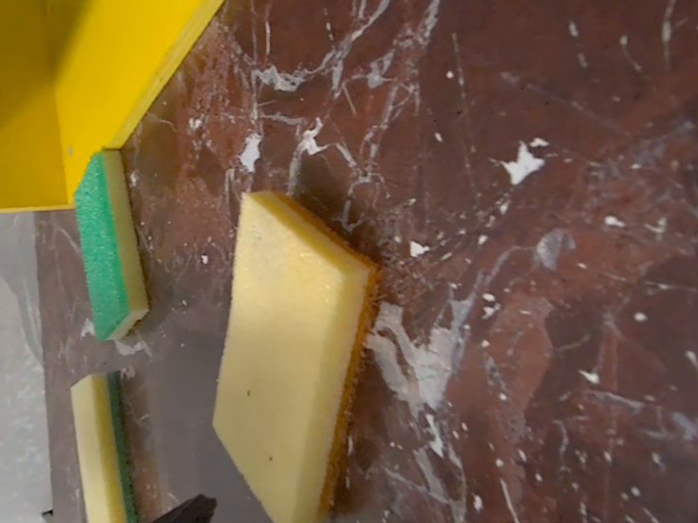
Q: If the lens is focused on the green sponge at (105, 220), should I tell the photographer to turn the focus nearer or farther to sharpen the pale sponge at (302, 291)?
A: Nearer.
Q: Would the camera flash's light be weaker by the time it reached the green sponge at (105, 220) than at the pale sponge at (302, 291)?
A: Yes.
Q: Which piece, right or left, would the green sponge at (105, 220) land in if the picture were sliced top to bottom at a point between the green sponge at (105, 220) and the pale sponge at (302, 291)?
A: Left.
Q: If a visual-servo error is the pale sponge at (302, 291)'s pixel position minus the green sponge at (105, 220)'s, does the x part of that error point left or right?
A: Right.
